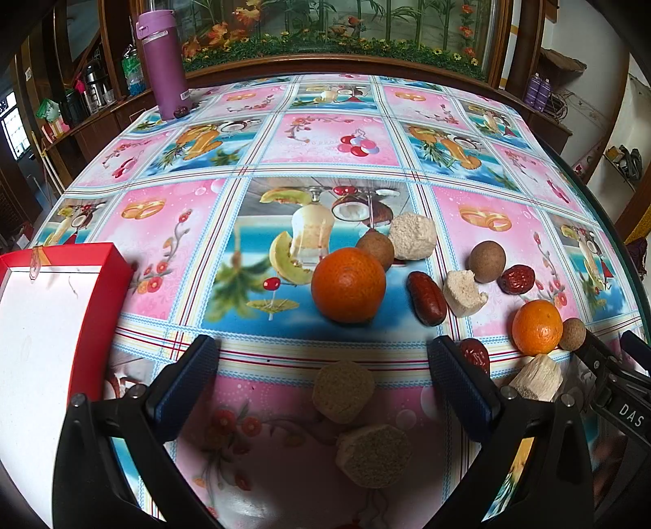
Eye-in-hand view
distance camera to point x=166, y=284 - 13.1 centimeters.
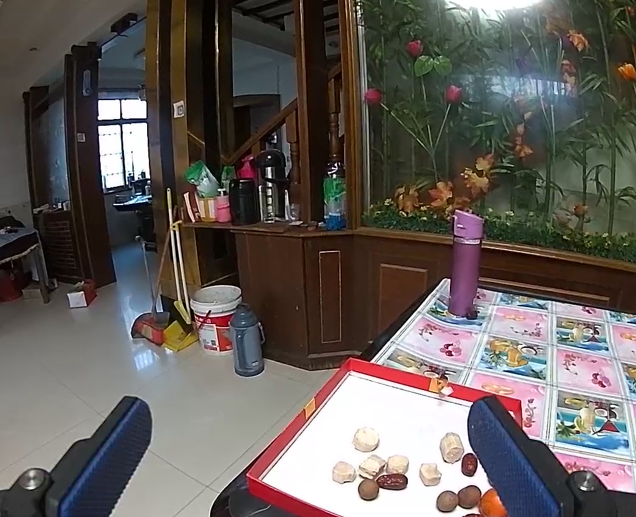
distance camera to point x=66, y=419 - 138.5 centimeters.
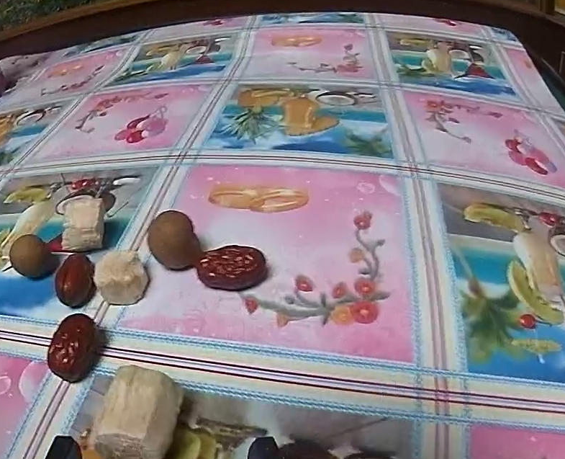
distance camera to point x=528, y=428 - 13.6 centimeters.
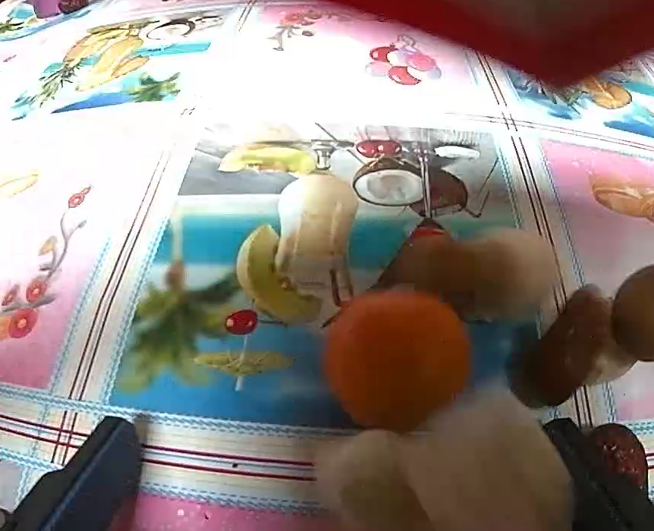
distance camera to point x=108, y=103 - 21.3 centimeters.
